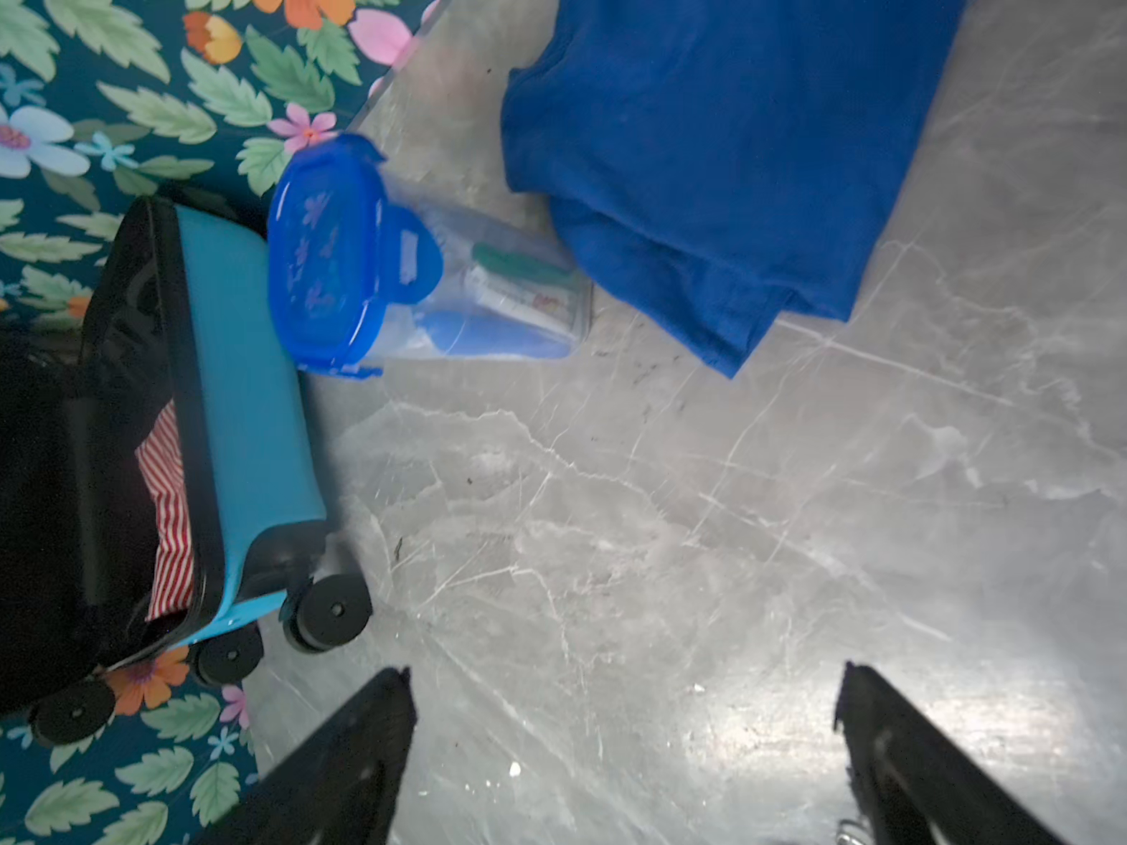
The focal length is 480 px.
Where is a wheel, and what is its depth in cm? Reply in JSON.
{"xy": [72, 712], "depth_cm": 51.7}
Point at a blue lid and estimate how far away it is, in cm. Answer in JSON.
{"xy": [335, 219], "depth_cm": 18.3}
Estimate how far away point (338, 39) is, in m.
0.40
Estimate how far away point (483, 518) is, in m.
0.36
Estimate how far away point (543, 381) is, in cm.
32.6
